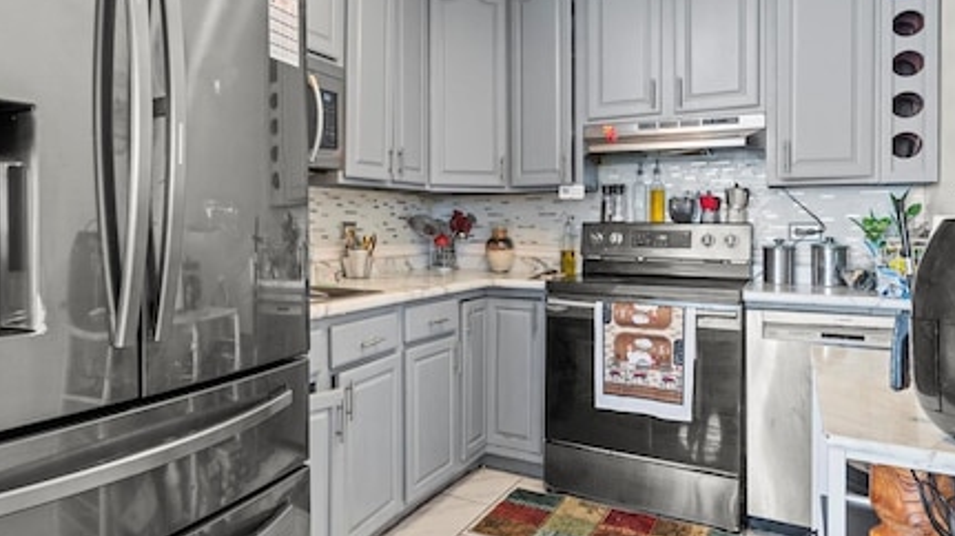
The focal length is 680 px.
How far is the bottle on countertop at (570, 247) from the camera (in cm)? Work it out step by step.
Opposite edges: (571, 216), (568, 279)
Actual size ≈ 33.4 cm
Apparent size = √((571 − 568)² + (279 − 216)²) = 63 px
Depth = focal length × actual size / apparent size = 680 × 33.4 / 63 = 360.5 cm
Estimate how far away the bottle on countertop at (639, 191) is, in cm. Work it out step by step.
Opposite edges: (639, 161), (638, 222)
Actual size ≈ 30.4 cm
Apparent size = √((639 − 638)² + (222 − 161)²) = 61 px
Depth = focal length × actual size / apparent size = 680 × 30.4 / 61 = 338.9 cm
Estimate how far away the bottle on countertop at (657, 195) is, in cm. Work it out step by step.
Opposite edges: (656, 159), (656, 223)
Actual size ≈ 31.4 cm
Apparent size = 223 − 159 = 64 px
Depth = focal length × actual size / apparent size = 680 × 31.4 / 64 = 333.6 cm
